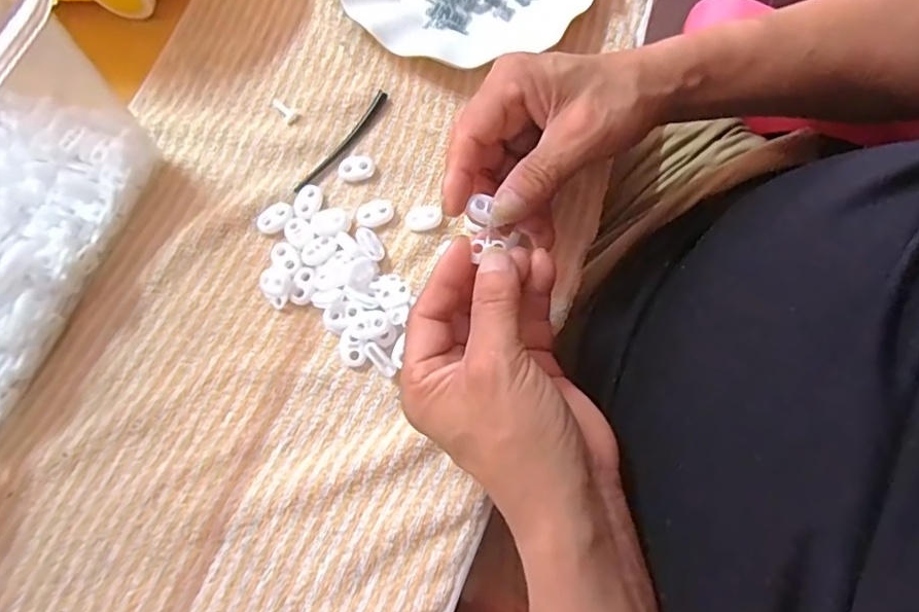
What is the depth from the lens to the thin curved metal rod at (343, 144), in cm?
37.9
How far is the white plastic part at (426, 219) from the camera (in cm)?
35.8
